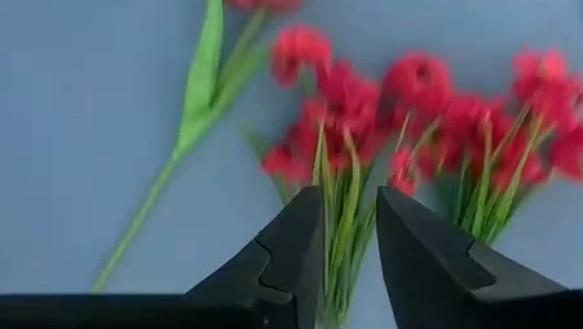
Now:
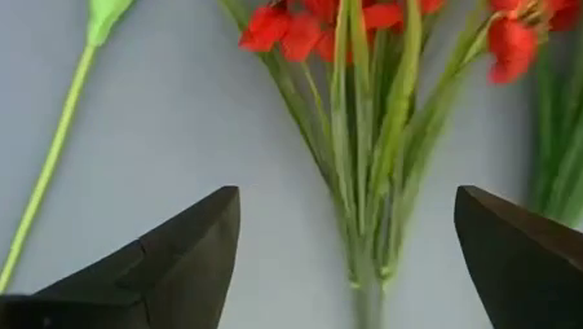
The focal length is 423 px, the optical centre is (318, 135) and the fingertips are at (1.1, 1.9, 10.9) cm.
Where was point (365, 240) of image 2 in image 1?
[327, 297]
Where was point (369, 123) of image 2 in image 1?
[332, 220]
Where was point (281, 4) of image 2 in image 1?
[285, 148]
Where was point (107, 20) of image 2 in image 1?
[184, 148]
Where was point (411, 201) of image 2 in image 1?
[357, 269]
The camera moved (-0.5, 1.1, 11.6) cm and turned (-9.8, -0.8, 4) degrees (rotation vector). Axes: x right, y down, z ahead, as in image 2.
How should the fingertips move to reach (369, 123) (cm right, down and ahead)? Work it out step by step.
Match in image 1: (332, 220)
Lens distortion: small
Without the rotation = (332, 220) rotated by (9.8, 0.8, -4) degrees = (341, 145)
Disparity in x = 341 - 369 = -28 px
Pixels from centre = 341 - 318 = 23 px
Depth = (focal length * move right - pixels from centre * move ahead) / disparity = (423 * (-0.5) - 23 * 11.6) / (-28) = (-211.5 - 266.8) / (-28) = -478.3 / (-28) = 17.1 cm
Right of the camera = (x - centre x) * depth / focal length = (369 - 318) * 17.1 / 423 = 2.1 cm
Down from the camera = (y - centre y) * depth / focal length = (123 - 135) * 17.1 / 423 = -0.5 cm
Offset = (right, down, depth) - fingertips = (2.1, -0.5, 17.1) - (1.1, 1.9, 10.9) = (1.0, -2.4, 6.2) cm
Would the fingertips close on that exact spot? no
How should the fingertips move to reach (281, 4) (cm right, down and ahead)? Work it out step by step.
Match in image 1: (285, 148)
Lens distortion: small
Without the rotation = (285, 148) rotated by (9.8, 0.8, -4) degrees = (289, 77)
Disparity in y = 77 - 4 = 73 px
Pixels from centre = 77 - 135 = -58 px
Depth = (focal length * move down - pixels from centre * move ahead) / disparity = (423 * 1.1 - (-58) * 11.6) / 73 = (465.3 - (-672.8)) / 73 = 1138.1 / 73 = 15.6 cm
Right of the camera = (x - centre x) * depth / focal length = (281 - 318) * 15.6 / 423 = -1.4 cm
Down from the camera = (y - centre y) * depth / focal length = (4 - 135) * 15.6 / 423 = -4.8 cm
Offset = (right, down, depth) - fingertips = (-1.4, -4.8, 15.6) - (1.1, 1.9, 10.9) = (-2.5, -6.7, 4.7) cm
Would the fingertips close on that exact spot? no
